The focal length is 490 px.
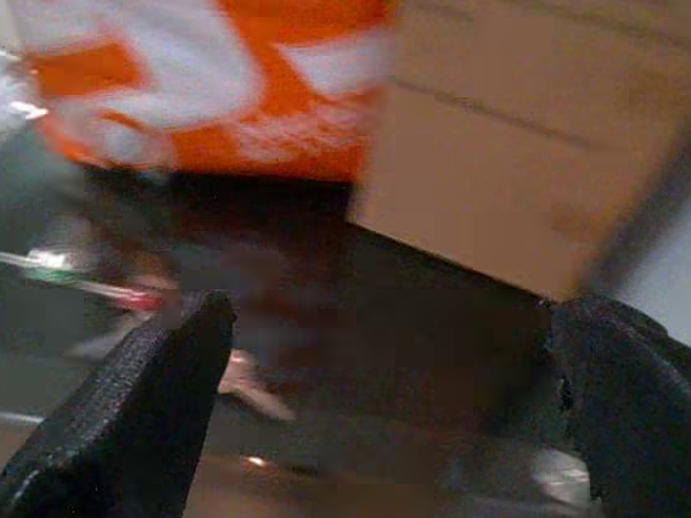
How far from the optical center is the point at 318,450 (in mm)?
253

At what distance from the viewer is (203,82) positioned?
31.6 centimetres

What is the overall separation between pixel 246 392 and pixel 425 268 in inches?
6.13

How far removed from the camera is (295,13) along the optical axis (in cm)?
28.6

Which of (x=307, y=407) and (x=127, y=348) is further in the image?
(x=307, y=407)

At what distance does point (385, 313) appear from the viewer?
0.322 m

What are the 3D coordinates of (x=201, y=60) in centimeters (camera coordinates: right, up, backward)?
(-8.9, 12.3, -30.7)

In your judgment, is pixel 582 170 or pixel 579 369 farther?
pixel 582 170

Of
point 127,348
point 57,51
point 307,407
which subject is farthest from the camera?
point 57,51

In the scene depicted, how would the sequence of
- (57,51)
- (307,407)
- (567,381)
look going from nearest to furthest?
1. (567,381)
2. (307,407)
3. (57,51)

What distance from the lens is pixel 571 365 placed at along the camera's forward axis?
90mm

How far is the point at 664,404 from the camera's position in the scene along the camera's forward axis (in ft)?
0.220

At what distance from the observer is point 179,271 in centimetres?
32.5

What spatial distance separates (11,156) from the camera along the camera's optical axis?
0.392 m

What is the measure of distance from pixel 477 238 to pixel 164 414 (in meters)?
0.289

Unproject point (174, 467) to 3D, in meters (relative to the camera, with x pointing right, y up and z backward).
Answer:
(-0.026, -0.031, -0.074)

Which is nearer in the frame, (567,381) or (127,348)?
(127,348)

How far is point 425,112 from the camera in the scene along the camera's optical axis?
0.291m

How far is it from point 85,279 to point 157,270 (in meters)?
0.042

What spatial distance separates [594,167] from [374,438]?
0.639 ft

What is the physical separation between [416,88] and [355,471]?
0.213 m

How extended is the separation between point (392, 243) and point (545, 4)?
0.184 m

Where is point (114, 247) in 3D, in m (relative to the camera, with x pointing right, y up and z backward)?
(-0.155, 0.008, -0.332)
